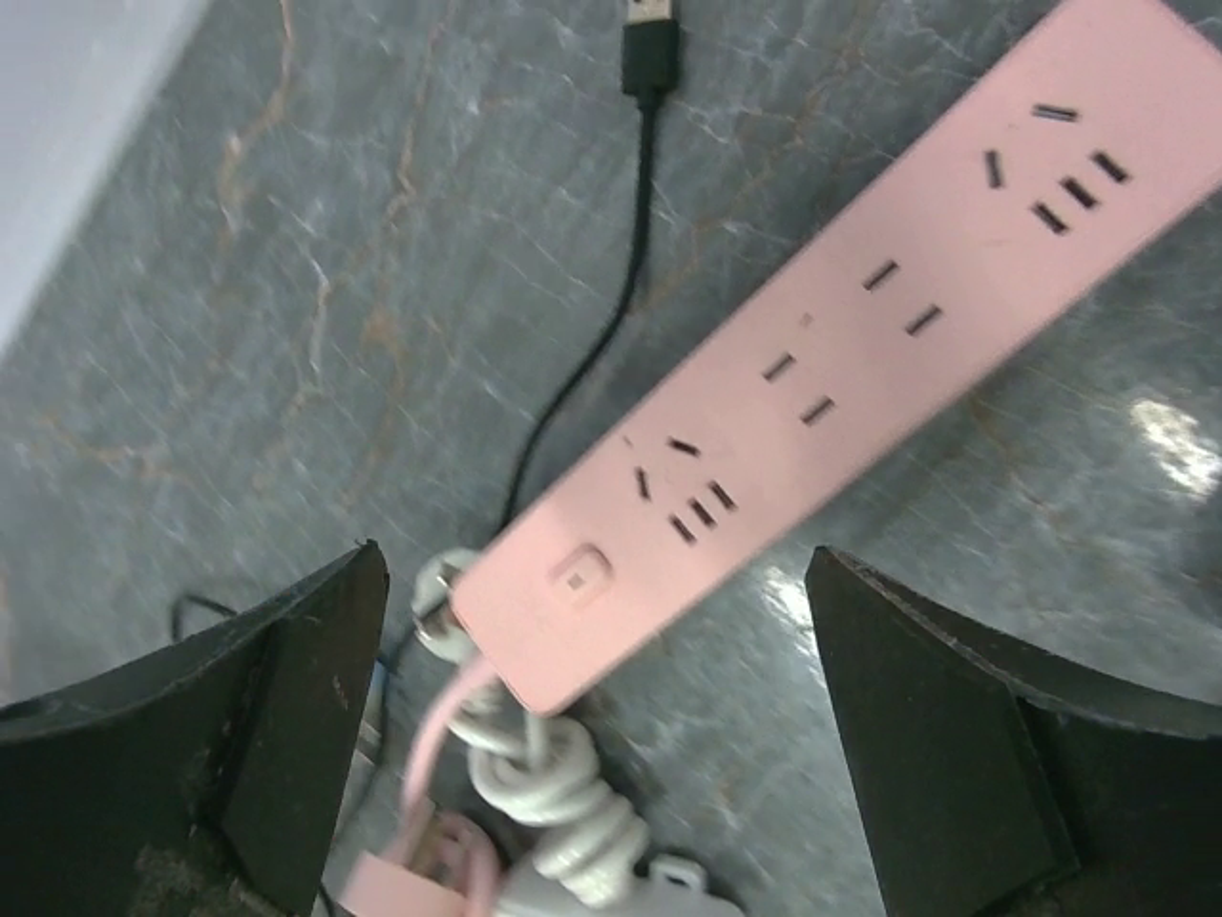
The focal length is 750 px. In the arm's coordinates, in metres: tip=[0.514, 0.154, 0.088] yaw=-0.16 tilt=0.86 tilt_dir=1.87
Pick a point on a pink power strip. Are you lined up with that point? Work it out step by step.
Pink power strip: at (1083, 144)
Spot straight below the gripper: (662, 533)
Gap right in the picture ≈ 0.082 m
Gap up in the picture ≈ 0.079 m
Picture right, in the arm's axes = (cos(yaw), sin(yaw)) = (cos(-0.16), sin(-0.16)) = (0.987, -0.159)
Picture up, in the arm's axes = (-sin(yaw), cos(yaw)) = (0.159, 0.987)
Move = gap right × picture right + gap up × picture up = 0.082 × (0.987, -0.159) + 0.079 × (0.159, 0.987) = (0.093, 0.065) m
Goal = tip + move = (0.514, 0.154) + (0.093, 0.065) = (0.607, 0.219) m
Distance to move = √(0.093² + 0.065²) = 0.113 m
Lined up (within 0.02 m)? 0.113 ≥ 0.02, so no
